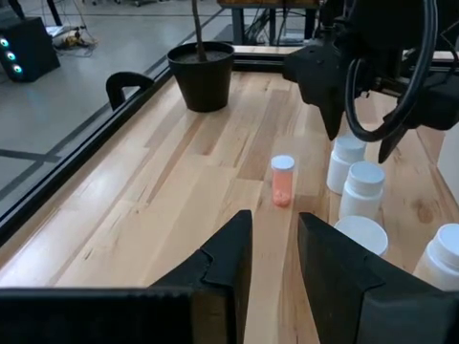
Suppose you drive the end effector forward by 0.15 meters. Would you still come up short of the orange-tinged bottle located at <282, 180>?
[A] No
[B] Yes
B
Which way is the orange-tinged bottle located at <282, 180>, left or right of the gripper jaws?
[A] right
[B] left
A
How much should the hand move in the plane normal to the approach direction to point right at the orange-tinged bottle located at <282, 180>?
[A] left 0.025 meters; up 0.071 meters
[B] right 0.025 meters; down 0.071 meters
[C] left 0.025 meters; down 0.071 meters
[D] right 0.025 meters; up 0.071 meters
B
